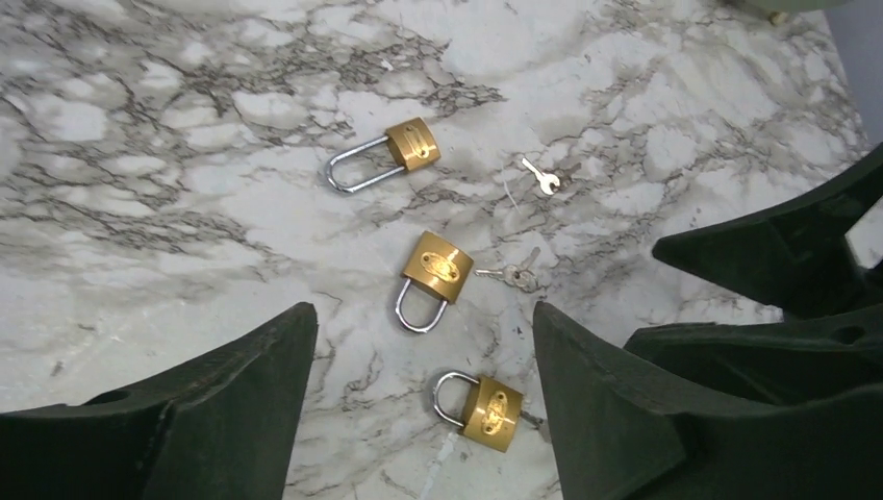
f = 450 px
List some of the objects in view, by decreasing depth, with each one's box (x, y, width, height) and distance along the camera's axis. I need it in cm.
1. small silver key: [521, 157, 39, 39]; 33.4 cm
2. brass padlock: [325, 118, 115, 76]; 27.8 cm
3. brass padlock: [395, 231, 79, 102]; 26.9 cm
4. brass padlock: [432, 371, 91, 81]; 26.3 cm

